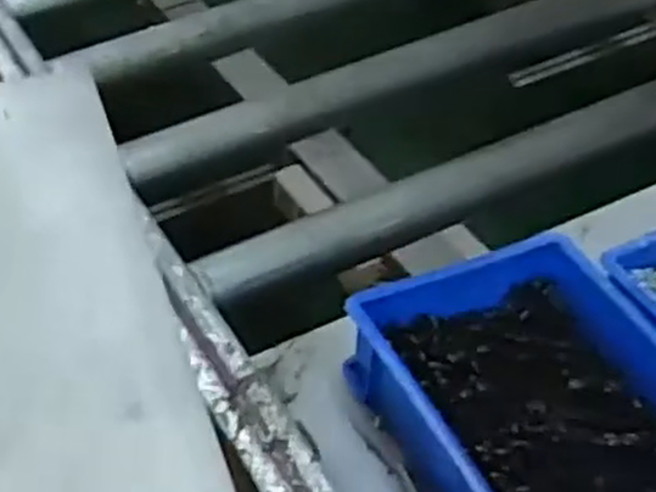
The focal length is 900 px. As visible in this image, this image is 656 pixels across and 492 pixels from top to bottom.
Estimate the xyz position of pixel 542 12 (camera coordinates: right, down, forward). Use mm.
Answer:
(204, -232, 966)

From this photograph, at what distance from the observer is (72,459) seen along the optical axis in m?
0.410

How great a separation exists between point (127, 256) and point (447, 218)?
0.982ft

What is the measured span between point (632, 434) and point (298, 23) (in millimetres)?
944

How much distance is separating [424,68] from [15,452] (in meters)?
0.553

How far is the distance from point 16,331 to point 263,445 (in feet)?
0.522

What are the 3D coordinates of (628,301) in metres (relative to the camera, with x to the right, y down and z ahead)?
(0.162, 0.031, 0.552)

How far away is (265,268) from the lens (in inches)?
25.75

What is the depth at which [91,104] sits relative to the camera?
23.83 inches

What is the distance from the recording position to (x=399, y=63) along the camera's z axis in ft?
2.807

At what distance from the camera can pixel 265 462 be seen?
52.0cm

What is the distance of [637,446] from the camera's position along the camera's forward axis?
51.7cm

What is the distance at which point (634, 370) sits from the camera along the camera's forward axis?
540 millimetres

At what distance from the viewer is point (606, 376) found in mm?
552

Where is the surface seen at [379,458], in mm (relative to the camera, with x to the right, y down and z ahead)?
(26, 121, 531)

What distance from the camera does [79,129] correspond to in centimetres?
58.5

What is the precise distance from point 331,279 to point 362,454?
17.8 centimetres
